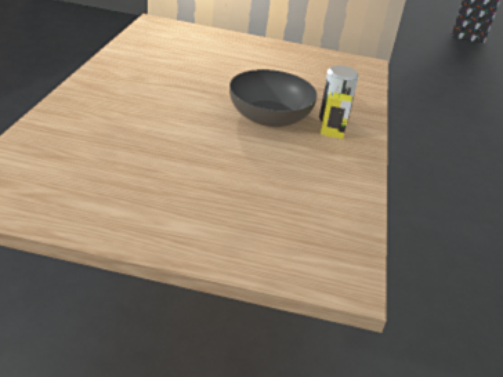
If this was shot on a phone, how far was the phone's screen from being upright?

37°

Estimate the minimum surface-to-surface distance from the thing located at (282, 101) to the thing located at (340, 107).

0.9 inches

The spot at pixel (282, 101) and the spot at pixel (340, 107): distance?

6.8 inches

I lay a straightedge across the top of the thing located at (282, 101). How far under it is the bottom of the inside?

2.4 inches

